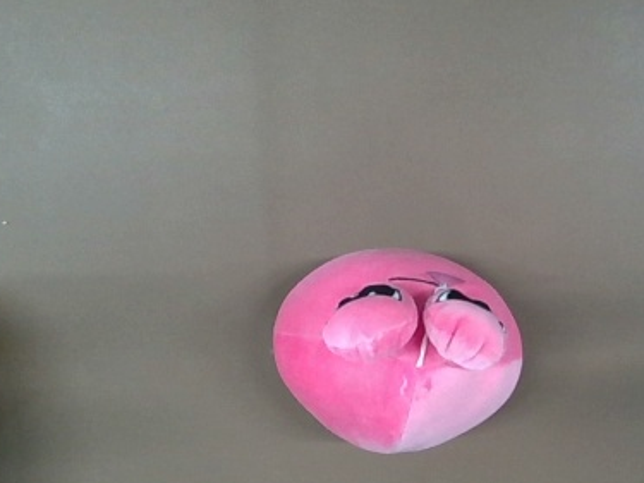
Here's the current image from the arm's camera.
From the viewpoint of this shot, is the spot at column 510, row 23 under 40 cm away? No
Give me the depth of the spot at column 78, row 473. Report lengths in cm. 61.5
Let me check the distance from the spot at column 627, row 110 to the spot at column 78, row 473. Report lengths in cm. 57.5
